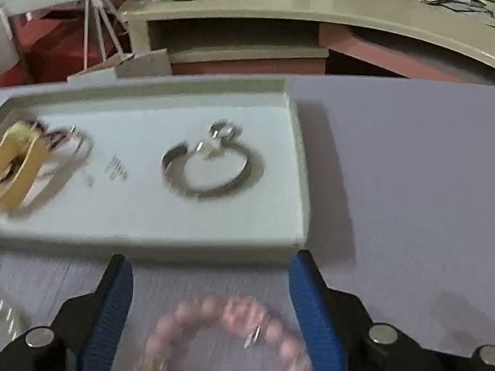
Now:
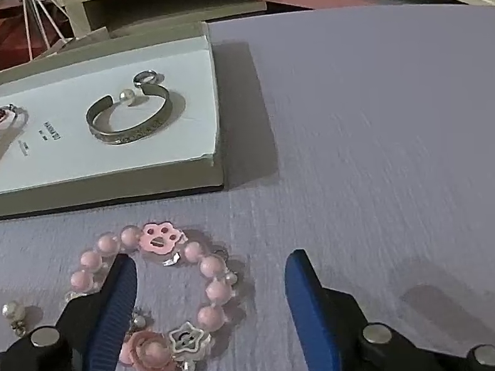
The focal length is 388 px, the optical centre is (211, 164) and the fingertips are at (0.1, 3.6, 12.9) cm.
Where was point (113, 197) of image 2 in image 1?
[187, 260]
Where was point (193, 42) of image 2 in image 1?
[274, 98]
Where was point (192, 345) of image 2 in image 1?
out of view
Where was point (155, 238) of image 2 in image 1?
[237, 315]
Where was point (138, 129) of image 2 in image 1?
[216, 188]
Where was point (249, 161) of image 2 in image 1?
[327, 243]
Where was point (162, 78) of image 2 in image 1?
[240, 132]
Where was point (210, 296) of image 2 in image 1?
out of view
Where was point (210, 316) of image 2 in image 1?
out of view
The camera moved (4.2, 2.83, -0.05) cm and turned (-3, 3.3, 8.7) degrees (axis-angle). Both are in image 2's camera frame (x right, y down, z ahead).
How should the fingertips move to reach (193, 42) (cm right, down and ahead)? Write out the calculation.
Same point in image 1: (274, 98)
Lens distortion: small
Corrected for the turn = (274, 98) rotated by (3, -3.3, -8.7) degrees = (240, 70)
Shift in x = 240 - 193 = 47 px
Pixels from centre = 240 - 211 = 29 px
Depth = (focal length × move right - pixels from centre × move ahead) / shift = (388 × 4.2 - 29 × (-0.05)) / 47 = (1629.6 - (-1.45)) / 47 = 1631.05 / 47 = 34.7 cm
Right of the camera ≈ -1.7 cm
Down from the camera ≈ -11.4 cm
From the fingertips = (right, down, depth) - fingertips = (-1.7, -11.4, 34.7) - (0.1, 3.6, 12.9) = (-1.8, -15.0, 21.8) cm
Between the fingers? no
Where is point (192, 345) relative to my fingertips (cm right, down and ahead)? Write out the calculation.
Same point in image 1: out of view, so can't triangulate
Depth by eye ≈ 15.4 cm
Right of the camera ≈ -0.8 cm
Down from the camera ≈ 7.8 cm
From the fingertips = (right, down, depth) - fingertips = (-0.8, 7.8, 15.4) - (0.1, 3.6, 12.9) = (-0.9, 4.2, 2.5) cm
Between the fingers? no
